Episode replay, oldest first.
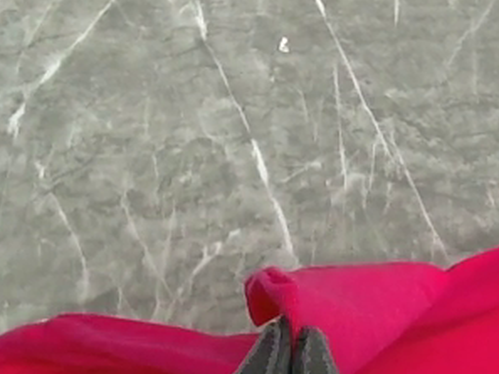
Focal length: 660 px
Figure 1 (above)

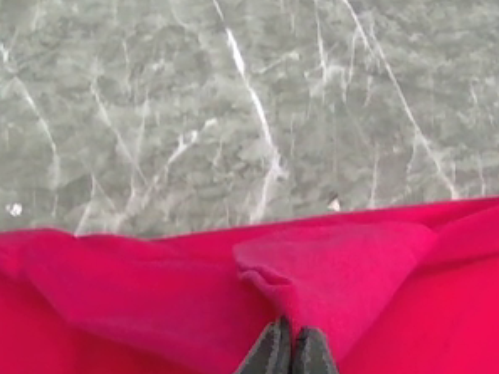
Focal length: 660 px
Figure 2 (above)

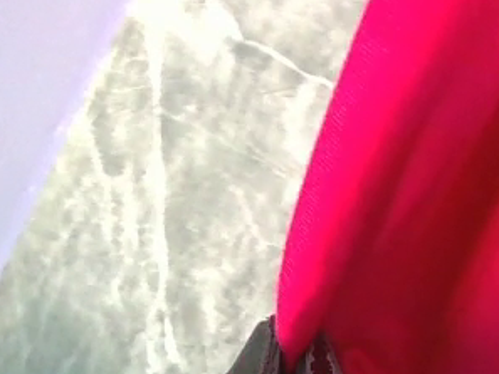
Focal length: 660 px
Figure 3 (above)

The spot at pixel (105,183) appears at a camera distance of 35.4 centimeters.
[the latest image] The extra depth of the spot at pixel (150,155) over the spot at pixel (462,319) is 15.7 centimeters.
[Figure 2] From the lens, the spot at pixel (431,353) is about 37.4 centimeters away.
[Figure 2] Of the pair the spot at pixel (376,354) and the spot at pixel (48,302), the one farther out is the spot at pixel (376,354).
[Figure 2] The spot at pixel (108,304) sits 29.9 centimeters from the camera.
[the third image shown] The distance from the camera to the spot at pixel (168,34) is 32.8 centimeters.
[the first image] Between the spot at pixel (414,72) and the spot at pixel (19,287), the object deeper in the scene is the spot at pixel (414,72).
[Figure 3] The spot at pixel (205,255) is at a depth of 28.6 centimeters.
